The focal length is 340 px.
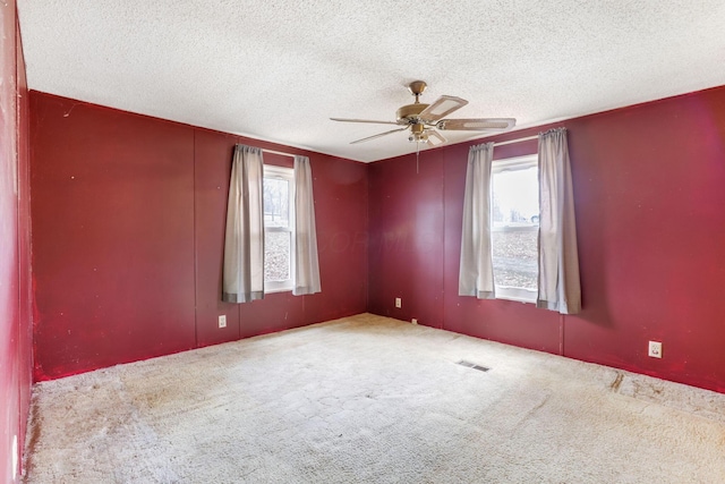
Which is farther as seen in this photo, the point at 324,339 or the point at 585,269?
the point at 324,339

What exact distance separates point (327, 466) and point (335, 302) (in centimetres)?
311

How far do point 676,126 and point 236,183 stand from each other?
159 inches

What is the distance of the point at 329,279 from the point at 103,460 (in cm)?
318

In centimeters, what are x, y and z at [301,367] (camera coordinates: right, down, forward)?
(-54, 112, 305)

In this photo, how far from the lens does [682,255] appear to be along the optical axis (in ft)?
8.97

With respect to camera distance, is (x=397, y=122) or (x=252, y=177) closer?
(x=397, y=122)

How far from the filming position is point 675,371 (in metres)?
2.76

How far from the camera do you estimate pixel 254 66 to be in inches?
91.4

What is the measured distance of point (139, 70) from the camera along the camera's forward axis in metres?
2.38

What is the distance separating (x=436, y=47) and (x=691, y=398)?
3037mm

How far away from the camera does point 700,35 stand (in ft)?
6.40

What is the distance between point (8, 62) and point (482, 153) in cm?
366

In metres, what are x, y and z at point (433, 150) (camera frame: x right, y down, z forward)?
(0.91, -1.17, 4.39)

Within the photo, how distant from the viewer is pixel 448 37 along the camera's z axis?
199 cm

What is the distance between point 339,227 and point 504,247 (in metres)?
2.21

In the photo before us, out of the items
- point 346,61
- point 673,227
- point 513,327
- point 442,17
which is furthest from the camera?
point 513,327

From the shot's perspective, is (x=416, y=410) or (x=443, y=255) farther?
(x=443, y=255)

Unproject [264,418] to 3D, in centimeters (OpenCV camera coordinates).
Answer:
(-63, 114, 221)

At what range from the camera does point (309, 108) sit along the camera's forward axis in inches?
121

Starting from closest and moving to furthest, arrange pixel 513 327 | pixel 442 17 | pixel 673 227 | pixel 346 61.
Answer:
pixel 442 17, pixel 346 61, pixel 673 227, pixel 513 327

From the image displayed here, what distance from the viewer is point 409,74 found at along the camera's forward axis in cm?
242

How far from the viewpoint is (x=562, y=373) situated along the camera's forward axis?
2938mm
